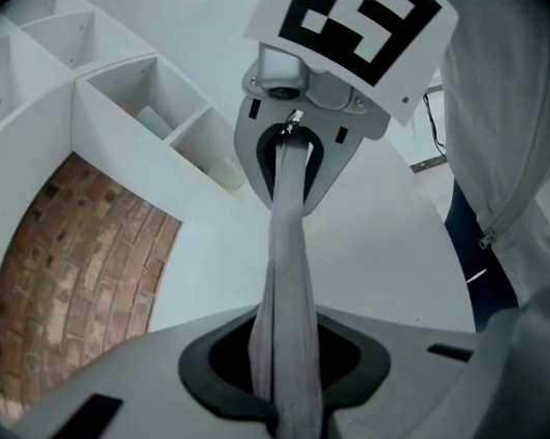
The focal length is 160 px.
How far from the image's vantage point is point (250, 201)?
0.393 metres

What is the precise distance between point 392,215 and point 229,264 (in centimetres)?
29.7

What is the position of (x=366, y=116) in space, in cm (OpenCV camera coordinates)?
(5.6, -6.5, 7.9)

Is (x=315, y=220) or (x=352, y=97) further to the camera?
(x=315, y=220)

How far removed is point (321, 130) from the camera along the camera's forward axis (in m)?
0.093

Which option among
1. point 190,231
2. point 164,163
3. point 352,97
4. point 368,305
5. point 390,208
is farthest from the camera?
point 190,231

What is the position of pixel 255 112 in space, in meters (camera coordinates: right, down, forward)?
(-0.013, -0.071, 0.093)

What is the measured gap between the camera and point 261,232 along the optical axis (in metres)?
0.313

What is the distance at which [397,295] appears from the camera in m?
0.127

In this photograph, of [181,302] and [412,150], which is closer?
[181,302]

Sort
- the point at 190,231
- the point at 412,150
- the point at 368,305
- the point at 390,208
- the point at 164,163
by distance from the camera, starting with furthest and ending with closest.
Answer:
the point at 412,150, the point at 190,231, the point at 164,163, the point at 390,208, the point at 368,305

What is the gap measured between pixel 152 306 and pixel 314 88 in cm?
60.4

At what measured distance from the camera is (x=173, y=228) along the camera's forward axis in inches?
20.66

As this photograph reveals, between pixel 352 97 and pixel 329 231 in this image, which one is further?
pixel 329 231

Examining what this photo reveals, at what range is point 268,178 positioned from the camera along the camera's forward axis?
0.127 metres

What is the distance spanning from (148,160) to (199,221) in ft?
0.714

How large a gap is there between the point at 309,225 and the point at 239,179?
30.3 cm

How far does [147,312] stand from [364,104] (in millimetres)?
624

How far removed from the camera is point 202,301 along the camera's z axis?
28.8 centimetres

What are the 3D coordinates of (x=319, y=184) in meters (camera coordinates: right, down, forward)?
(0.036, -0.028, 0.122)

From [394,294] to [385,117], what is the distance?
0.165 metres

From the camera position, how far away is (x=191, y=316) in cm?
28.4

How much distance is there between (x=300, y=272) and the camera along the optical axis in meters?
0.092
